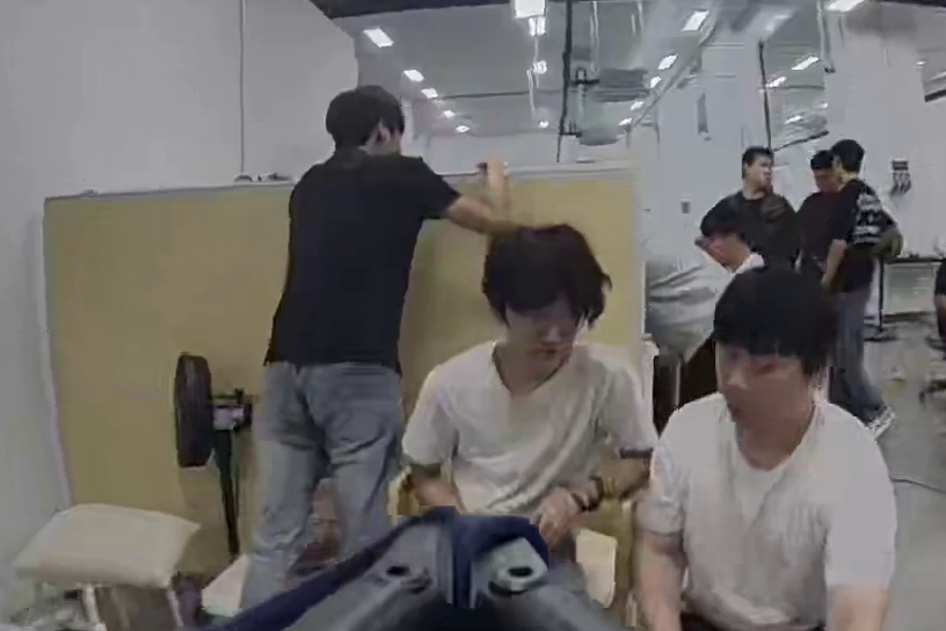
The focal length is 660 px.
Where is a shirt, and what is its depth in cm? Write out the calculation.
Pixel: (358, 209)
Endpoints: (348, 362), (379, 155)
Span in pixels = sqrt((379 - 348)**2 + (362 - 155)**2) = 209 px
True span ~ 52.5 cm
Depth = focal length * true span / span in pixels = 660 * 52.5 / 209 = 165.8 cm
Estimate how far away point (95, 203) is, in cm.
202.9
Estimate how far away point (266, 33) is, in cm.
415.9
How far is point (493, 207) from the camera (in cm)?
178.4
